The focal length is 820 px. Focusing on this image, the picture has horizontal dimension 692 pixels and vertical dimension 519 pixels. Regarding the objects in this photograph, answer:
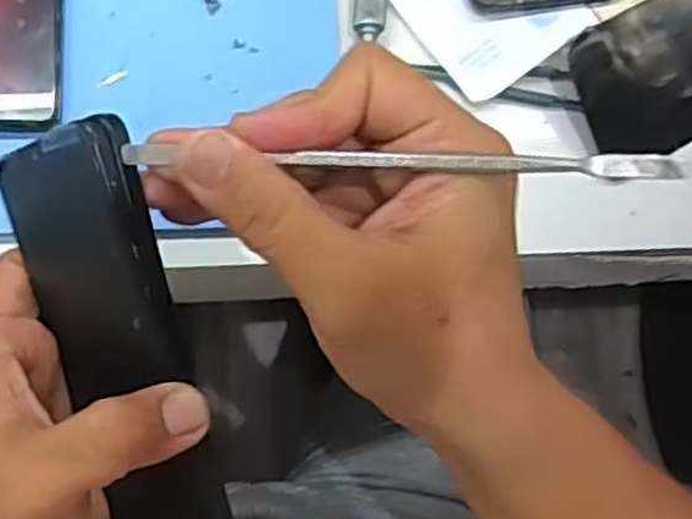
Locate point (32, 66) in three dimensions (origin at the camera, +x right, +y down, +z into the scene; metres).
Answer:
(-0.143, -0.087, 0.365)

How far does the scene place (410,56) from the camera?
0.41 metres

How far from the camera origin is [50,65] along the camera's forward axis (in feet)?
1.20

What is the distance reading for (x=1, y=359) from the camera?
27.1cm

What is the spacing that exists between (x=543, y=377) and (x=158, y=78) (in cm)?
22.9

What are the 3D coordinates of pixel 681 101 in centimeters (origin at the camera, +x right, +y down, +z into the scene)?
(16.8, -7.8, 43.4)

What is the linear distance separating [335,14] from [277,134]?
18.9cm

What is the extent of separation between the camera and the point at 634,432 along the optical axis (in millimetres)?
1237

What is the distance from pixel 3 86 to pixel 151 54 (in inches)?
2.75

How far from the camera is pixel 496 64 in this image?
0.41 meters

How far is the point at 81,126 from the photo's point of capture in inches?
9.90

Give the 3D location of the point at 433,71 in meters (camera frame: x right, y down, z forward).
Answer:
(0.042, -0.092, 0.415)

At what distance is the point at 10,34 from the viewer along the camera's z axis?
36.5 centimetres

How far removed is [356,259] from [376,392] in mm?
45

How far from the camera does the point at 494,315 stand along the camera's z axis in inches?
9.63

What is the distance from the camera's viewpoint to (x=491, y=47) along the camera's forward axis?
0.41 meters

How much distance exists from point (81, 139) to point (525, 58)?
24.1cm
